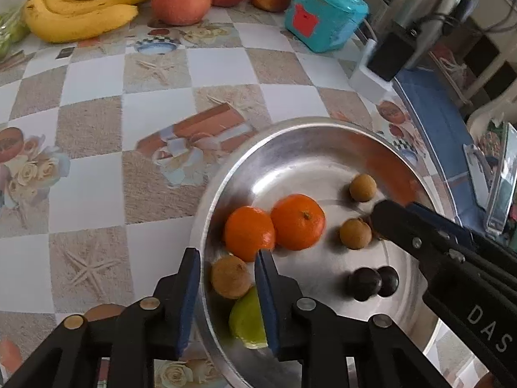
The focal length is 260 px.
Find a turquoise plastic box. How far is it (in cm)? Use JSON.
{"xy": [325, 12], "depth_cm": 22.8}
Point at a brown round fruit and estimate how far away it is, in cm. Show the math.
Pixel: (230, 277)
Edges: (221, 257), (238, 298)
Apparent size = √((238 - 221)² + (298 - 257)²) = 44 px
True size ≈ 2.6 cm
Depth = focal length × true size / apparent size = 260 × 2.6 / 44 = 15.4 cm
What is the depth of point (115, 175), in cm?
18.7
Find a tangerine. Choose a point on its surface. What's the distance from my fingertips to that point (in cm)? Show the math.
Where the fingertips would meet: at (224, 254), depth ≈ 13.1 cm
Tangerine: at (297, 217), depth ≈ 16.0 cm
Forward = object depth - fingertip depth = 16.0 - 13.1 = 2.9 cm
Right of the fingertips ≈ 4.8 cm
Down from the fingertips ≈ -1.6 cm
Total distance = √(forward² + right² + down²) = √(2.9² + 4.8² + (-1.6)²) = 5.8 cm
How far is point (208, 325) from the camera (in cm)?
12.8
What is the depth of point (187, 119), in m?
0.214
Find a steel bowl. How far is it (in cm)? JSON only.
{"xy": [313, 156], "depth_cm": 20.9}
